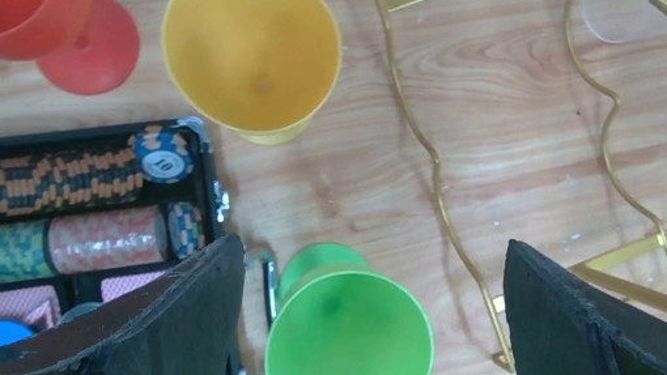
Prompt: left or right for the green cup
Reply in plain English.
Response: From what I can see, left.

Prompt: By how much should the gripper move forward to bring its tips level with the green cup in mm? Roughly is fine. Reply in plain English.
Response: 58 mm in the pointing direction.

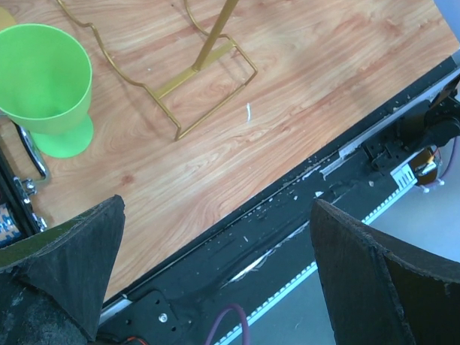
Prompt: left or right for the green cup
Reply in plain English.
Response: From what I can see, left.

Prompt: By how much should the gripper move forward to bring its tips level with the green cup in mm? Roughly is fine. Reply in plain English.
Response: 187 mm in the pointing direction.

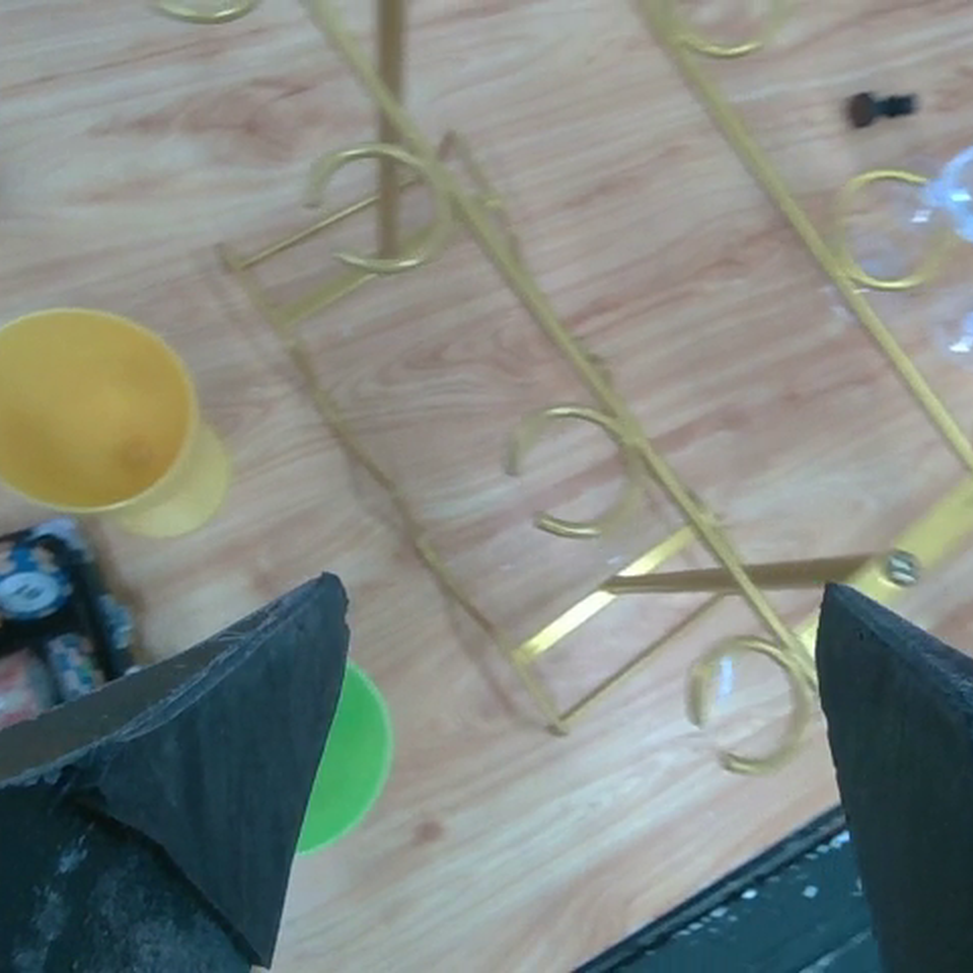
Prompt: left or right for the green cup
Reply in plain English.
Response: From what I can see, left.

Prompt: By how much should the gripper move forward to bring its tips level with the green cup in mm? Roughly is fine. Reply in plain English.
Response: 69 mm in the pointing direction.

